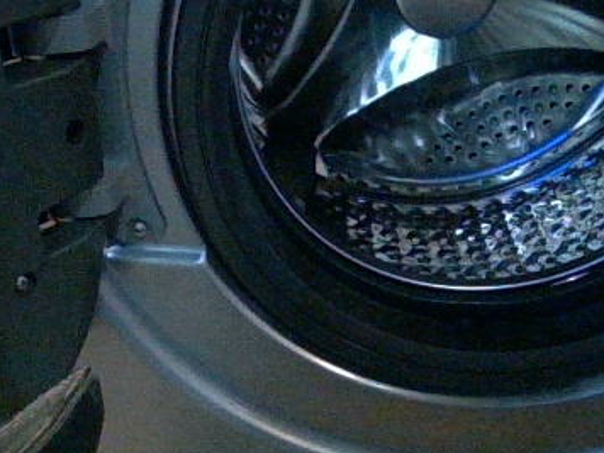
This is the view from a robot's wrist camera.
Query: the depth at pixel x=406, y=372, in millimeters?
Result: 438 mm.
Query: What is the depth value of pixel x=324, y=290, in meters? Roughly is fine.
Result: 0.43 m.
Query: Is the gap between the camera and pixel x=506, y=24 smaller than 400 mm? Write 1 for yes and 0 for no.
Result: 0
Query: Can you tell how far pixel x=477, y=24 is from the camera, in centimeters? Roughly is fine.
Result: 74 cm.
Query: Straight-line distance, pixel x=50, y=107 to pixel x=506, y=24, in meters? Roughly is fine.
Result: 0.58 m.
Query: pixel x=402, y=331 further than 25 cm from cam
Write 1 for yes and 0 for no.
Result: 1
